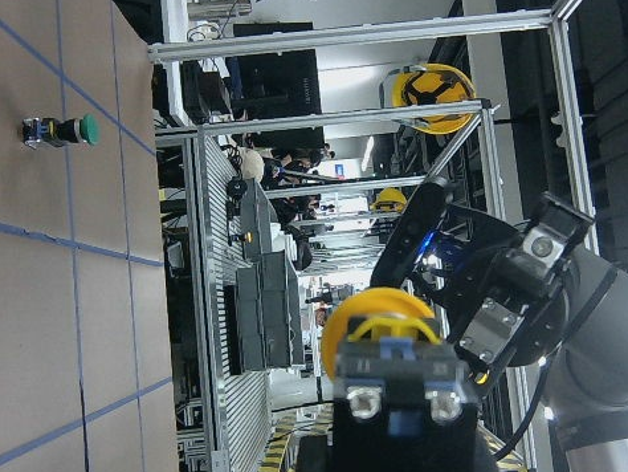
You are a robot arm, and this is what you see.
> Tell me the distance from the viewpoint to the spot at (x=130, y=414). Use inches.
40.3 inches
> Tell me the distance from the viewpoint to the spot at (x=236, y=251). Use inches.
92.7 inches
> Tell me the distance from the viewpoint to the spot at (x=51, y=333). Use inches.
30.0 inches
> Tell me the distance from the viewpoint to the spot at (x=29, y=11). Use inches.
31.4 inches
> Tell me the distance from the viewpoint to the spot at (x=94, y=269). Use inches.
36.5 inches
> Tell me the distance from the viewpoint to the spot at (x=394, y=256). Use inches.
14.6 inches
